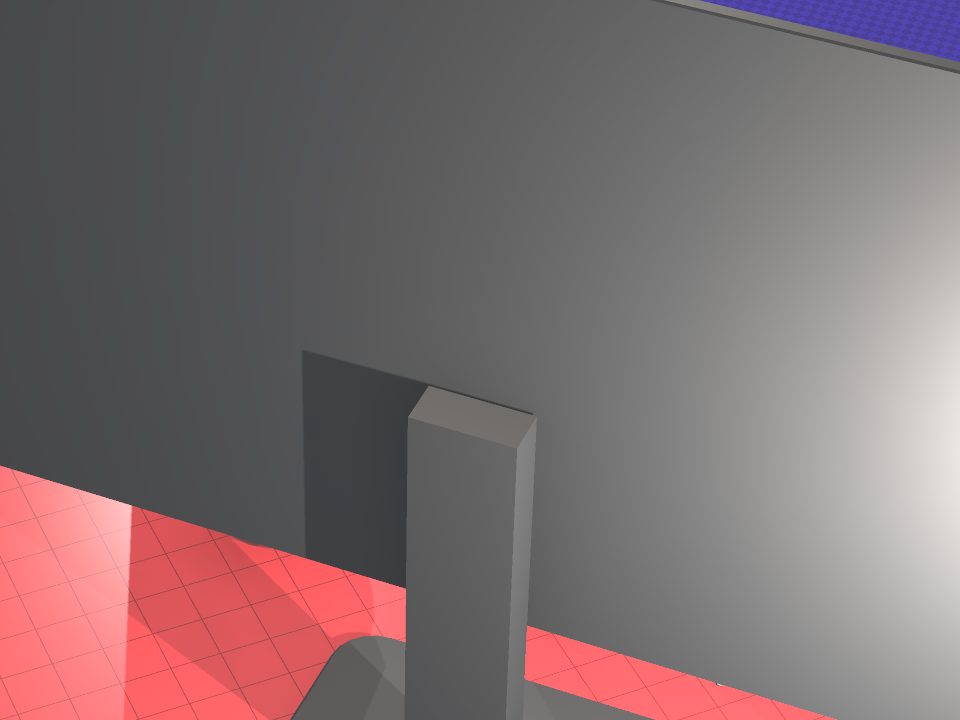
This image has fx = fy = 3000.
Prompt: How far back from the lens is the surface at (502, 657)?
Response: Roughly 1.47 m from the viewpoint.

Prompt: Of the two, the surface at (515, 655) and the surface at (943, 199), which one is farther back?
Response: Probably the surface at (515, 655).

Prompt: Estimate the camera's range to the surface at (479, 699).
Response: It's 1.50 m away.

